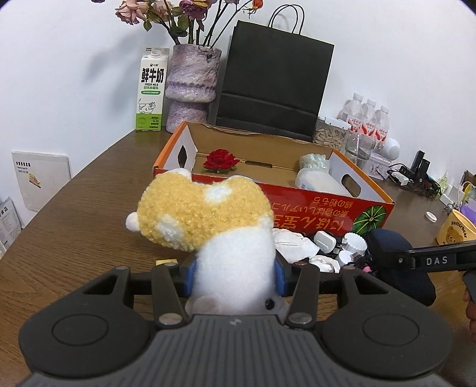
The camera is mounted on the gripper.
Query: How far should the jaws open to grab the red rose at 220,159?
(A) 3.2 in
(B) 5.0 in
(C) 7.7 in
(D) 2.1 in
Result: D
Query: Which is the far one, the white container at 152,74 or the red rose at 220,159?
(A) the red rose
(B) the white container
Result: B
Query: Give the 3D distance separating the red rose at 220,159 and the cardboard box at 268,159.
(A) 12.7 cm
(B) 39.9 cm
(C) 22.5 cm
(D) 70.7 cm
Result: A
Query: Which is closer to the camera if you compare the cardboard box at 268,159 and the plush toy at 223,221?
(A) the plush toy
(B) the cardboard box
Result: A
